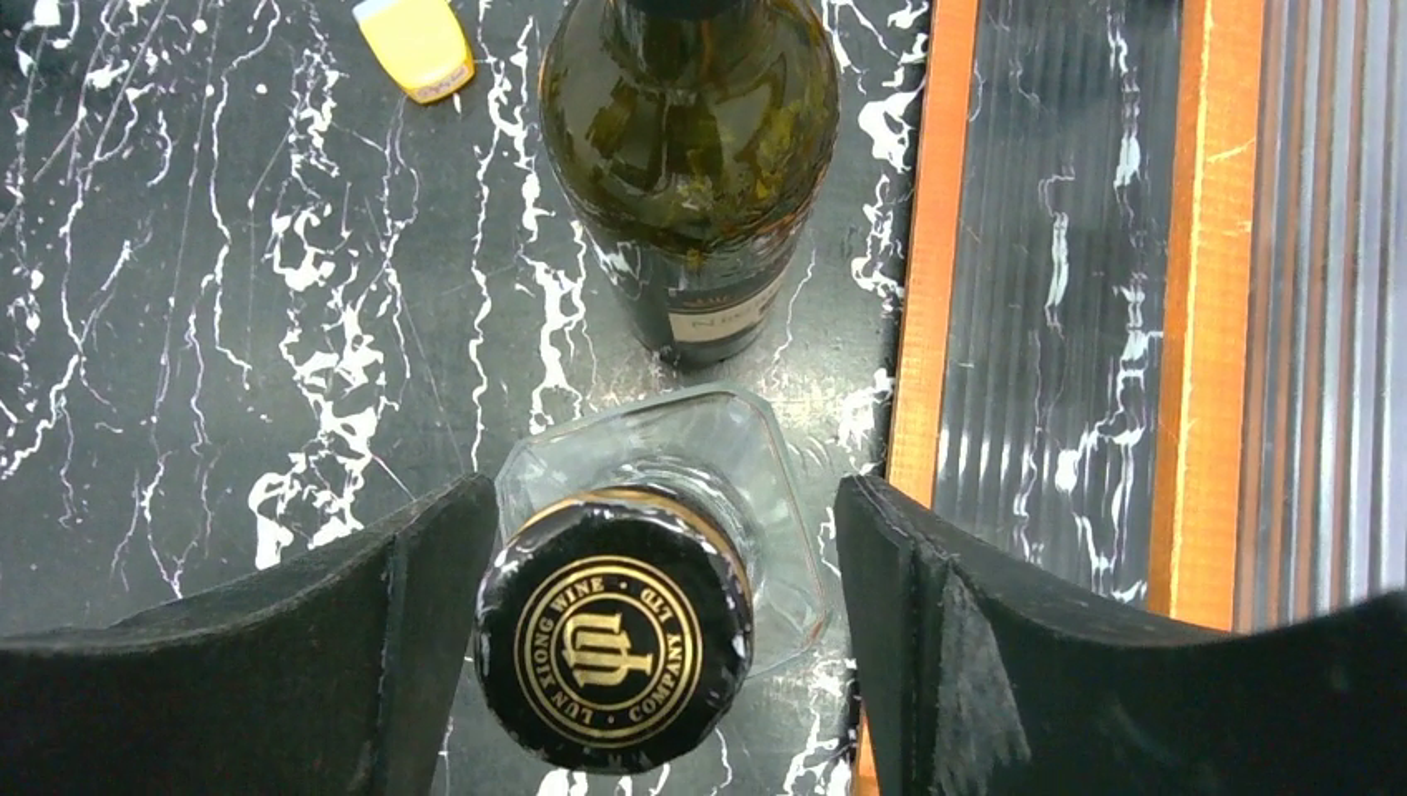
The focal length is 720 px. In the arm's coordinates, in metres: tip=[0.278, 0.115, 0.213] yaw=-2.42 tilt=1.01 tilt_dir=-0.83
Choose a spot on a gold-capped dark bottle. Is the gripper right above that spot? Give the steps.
Gold-capped dark bottle: at (613, 634)
Where the gripper would land: (666, 490)
Error right in the image ≈ -0.006 m
Error up in the image ≈ -0.024 m
Image right, in the arm's axes = (cos(yaw), sin(yaw)) = (cos(-2.42), sin(-2.42)) = (-0.751, -0.661)
Image up, in the arm's axes = (-sin(yaw), cos(yaw)) = (0.661, -0.751)
Move = error right × image right + error up × image up = -0.006 × (-0.751, -0.661) + (-0.024) × (0.661, -0.751) = (-0.011, 0.022) m
Target = tip + move = (0.278, 0.115) + (-0.011, 0.022) = (0.267, 0.137) m
Distance to move = √((-0.011)² + 0.022²) = 0.025 m
Lined up (within 0.02 m)? 0.025 ≥ 0.02, so no
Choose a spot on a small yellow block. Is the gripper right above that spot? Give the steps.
Small yellow block: at (412, 32)
Where the gripper would land: (666, 490)
Error right in the image ≈ -0.139 m
Error up in the image ≈ 0.227 m
Image right, in the arm's axes = (cos(yaw), sin(yaw)) = (cos(-2.42), sin(-2.42)) = (-0.751, -0.661)
Image up, in the arm's axes = (-sin(yaw), cos(yaw)) = (0.661, -0.751)
Move = error right × image right + error up × image up = -0.139 × (-0.751, -0.661) + 0.227 × (0.661, -0.751) = (0.254, -0.079) m
Target = tip + move = (0.278, 0.115) + (0.254, -0.079) = (0.532, 0.036) m
Distance to move = √(0.254² + (-0.079)²) = 0.266 m
Lined up (within 0.02 m)? 0.266 ≥ 0.02, so no
